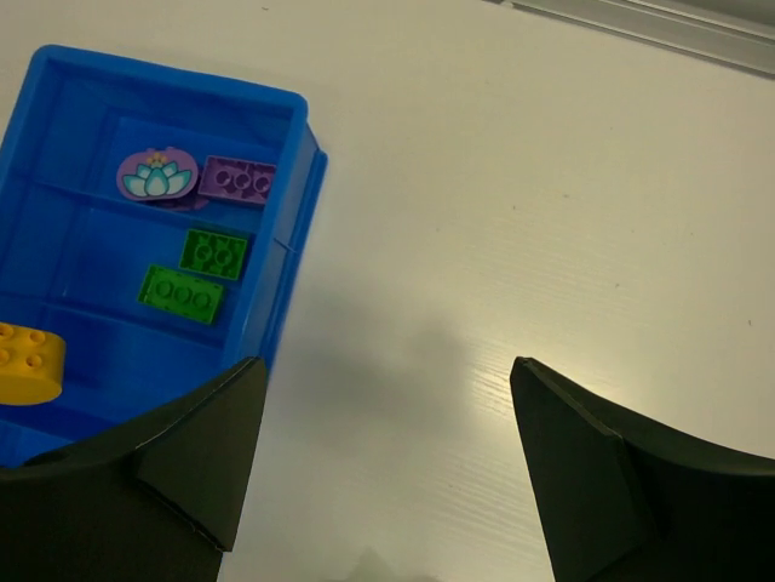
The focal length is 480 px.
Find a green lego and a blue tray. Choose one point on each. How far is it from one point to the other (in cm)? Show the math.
Green lego: at (191, 297), depth ≈ 36.3 cm
Blue tray: at (79, 245), depth ≈ 38.5 cm
Gap across the image ≈ 11.1 cm
Depth gap = 38.5 - 36.3 = 2.2 cm
Distance = √(gap across the image² + depth gap²) = √(11.1² + 2.2²) = 11.3 cm
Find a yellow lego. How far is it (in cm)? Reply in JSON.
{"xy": [30, 352], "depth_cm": 27.2}
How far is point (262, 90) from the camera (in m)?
0.308
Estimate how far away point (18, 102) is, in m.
0.319
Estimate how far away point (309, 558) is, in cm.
35.1
